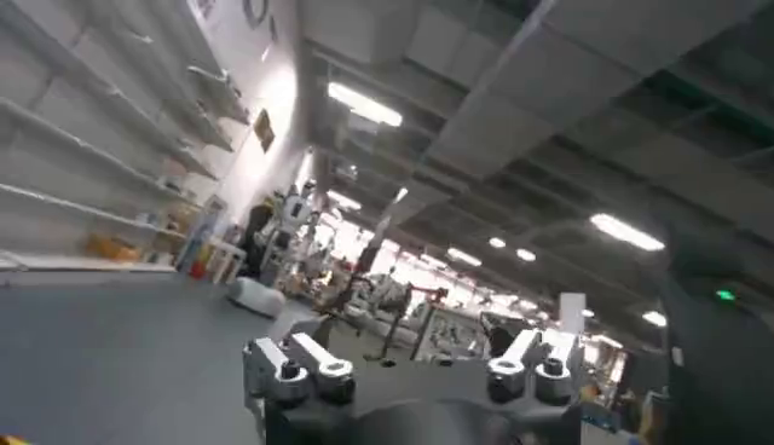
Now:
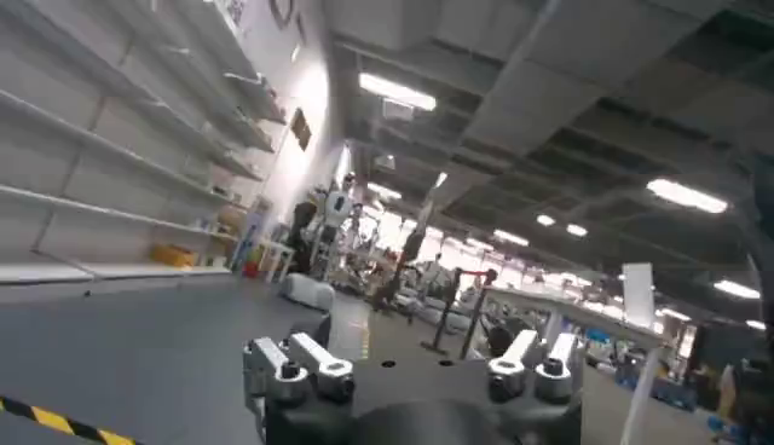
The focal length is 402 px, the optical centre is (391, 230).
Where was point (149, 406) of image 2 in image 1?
[68, 411]
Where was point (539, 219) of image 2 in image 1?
[492, 241]
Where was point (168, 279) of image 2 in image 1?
[105, 275]
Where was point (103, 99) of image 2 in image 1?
[49, 80]
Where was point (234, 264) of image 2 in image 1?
[180, 263]
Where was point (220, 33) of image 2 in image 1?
[187, 24]
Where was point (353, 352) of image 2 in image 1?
hidden
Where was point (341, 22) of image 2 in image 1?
[315, 30]
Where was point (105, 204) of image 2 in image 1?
[41, 190]
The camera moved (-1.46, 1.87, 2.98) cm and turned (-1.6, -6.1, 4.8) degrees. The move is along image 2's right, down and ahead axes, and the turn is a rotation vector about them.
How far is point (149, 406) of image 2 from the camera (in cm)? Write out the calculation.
Match in image 1: (68, 411)
Lens distortion: small
With the camera's turn undone = (68, 411) rotated by (1.6, 6.1, -4.8) degrees = (150, 408)
Disparity in y = 408 - 406 = 2 px, too small to triangulate
Depth: about 121.0 cm
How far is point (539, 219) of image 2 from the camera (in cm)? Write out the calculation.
Match in image 1: (492, 241)
Lens distortion: small
With the camera's turn undone = (492, 241) rotated by (1.6, 6.1, -4.8) degrees = (539, 219)
Disparity in x = 539 - 539 = 0 px, too small to triangulate
Depth: about 827.5 cm
